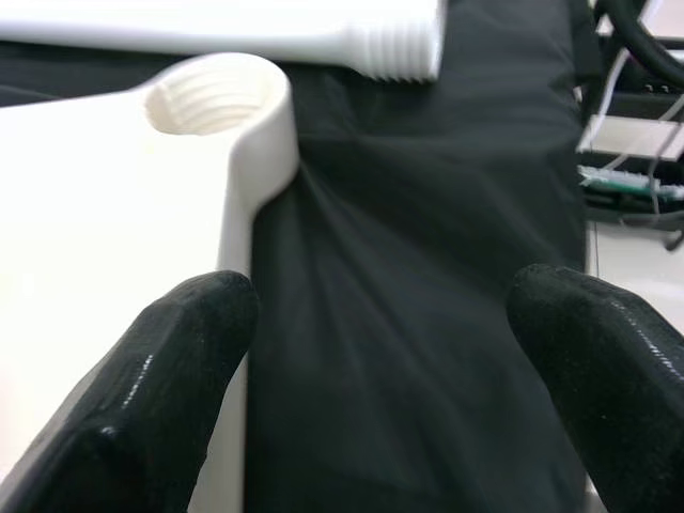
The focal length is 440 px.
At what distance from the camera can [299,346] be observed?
146 mm

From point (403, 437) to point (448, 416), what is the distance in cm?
1.6

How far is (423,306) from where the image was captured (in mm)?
153

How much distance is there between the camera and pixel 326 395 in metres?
0.136

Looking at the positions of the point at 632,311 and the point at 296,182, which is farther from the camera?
the point at 296,182

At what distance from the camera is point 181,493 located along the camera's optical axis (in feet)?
0.214

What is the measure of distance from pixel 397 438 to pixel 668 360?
8.6 centimetres

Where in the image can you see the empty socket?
(215, 102)

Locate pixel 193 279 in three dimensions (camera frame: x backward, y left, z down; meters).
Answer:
(-0.091, 0.032, 0.005)

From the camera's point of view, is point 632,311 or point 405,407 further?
point 405,407

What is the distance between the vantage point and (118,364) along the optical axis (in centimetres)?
6.1

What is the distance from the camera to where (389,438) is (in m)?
0.129

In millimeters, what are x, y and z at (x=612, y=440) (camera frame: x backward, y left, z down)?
(-64, -41, 28)

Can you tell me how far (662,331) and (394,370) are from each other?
8.6 centimetres

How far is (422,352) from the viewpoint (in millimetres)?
143

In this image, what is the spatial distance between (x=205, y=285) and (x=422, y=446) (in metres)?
0.085

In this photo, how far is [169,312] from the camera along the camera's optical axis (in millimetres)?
72

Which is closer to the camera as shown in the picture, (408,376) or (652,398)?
(652,398)
